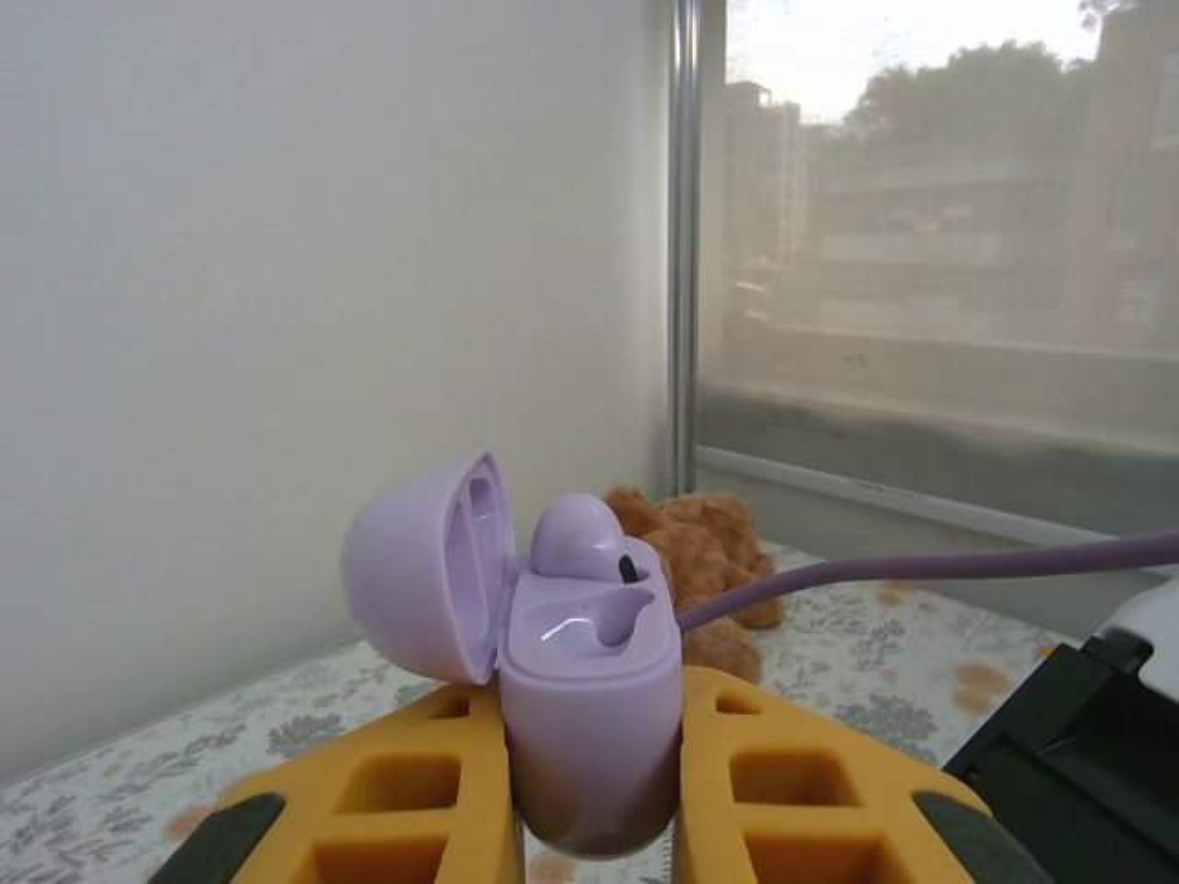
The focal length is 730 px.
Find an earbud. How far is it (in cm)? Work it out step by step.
Location: (579, 542)
Edge pixels: (534, 533), (626, 540)
Span in pixels = sqrt((626 - 534)^2 + (540 - 533)^2) = 92 px
Actual span: about 1.3 cm
Distance = focal length * actual span / span in pixels = 730 * 1.3 / 92 = 10.3 cm
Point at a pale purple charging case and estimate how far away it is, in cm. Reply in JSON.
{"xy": [439, 593], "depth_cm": 7.3}
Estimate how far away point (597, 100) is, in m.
0.861
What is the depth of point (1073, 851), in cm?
13.2
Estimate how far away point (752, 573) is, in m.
0.791
